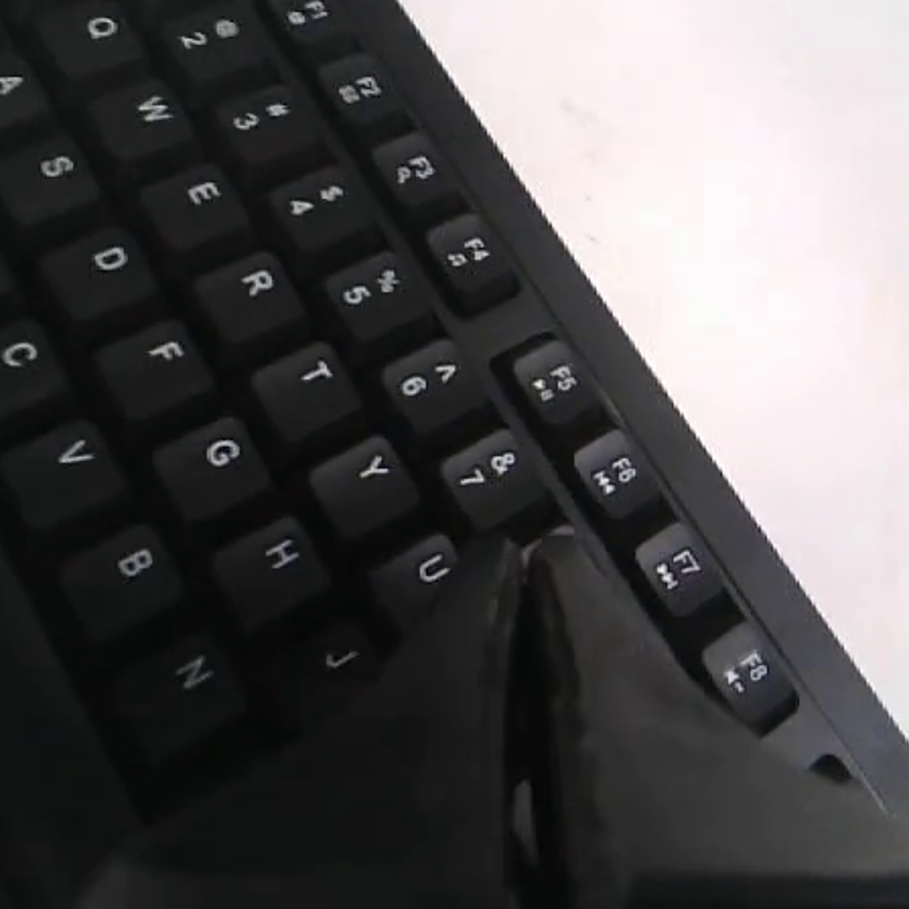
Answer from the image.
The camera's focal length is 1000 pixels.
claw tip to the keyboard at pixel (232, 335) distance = 7.6 centimetres.
